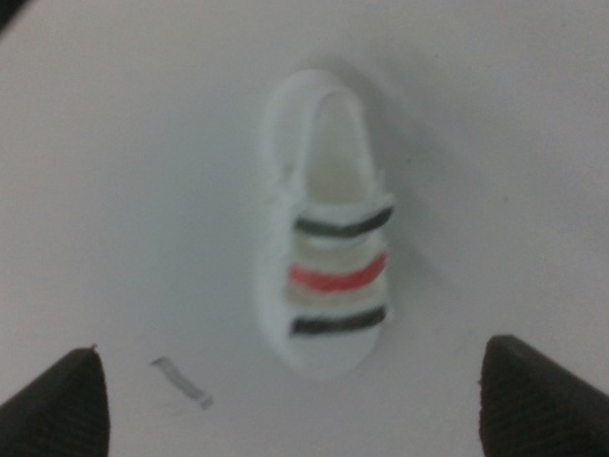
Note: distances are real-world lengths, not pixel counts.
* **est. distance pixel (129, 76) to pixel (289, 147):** 0.076 meters.
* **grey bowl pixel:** Not found.
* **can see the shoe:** True.
